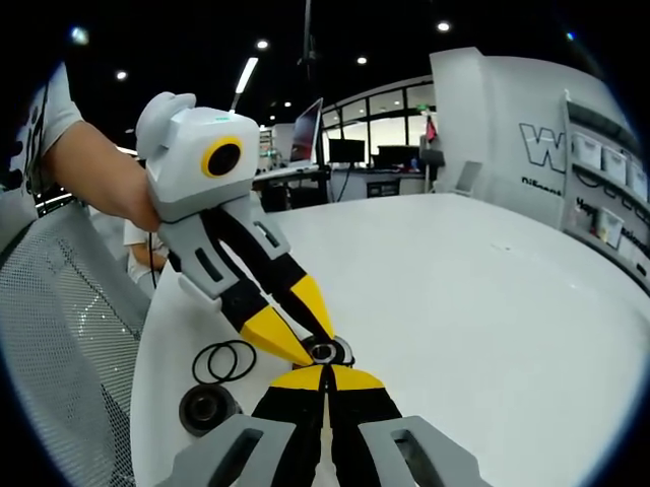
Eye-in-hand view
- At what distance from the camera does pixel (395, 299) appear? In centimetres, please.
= 21.4
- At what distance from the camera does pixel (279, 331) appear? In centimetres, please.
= 11.7
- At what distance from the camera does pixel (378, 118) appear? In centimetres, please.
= 322.3
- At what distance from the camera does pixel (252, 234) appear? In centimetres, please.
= 14.5
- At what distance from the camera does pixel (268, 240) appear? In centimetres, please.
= 14.8
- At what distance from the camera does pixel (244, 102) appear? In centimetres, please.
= 314.9
